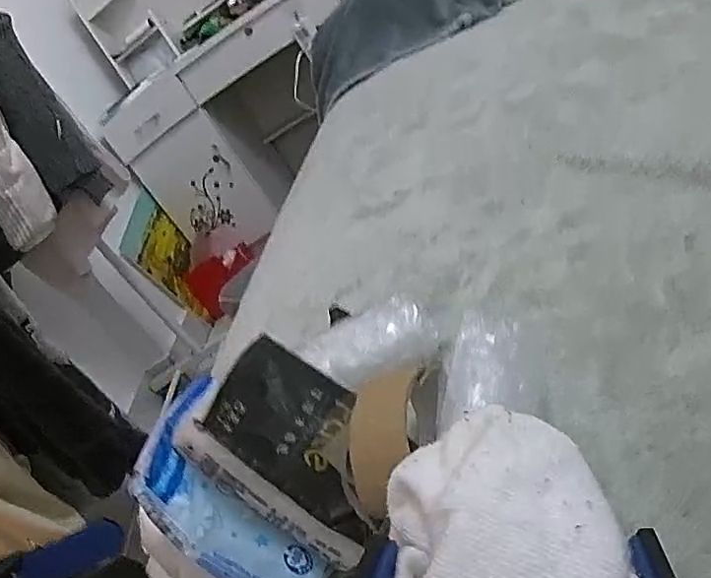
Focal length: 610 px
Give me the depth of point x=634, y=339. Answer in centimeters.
About 19.2 cm.
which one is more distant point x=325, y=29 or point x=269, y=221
Point x=269, y=221.
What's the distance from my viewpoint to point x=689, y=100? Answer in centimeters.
About 30.9 cm.
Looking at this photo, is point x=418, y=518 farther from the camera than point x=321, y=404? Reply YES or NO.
NO.
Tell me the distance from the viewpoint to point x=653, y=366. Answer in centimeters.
About 17.8 cm.
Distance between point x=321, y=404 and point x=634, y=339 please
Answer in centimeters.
About 11.1 cm.
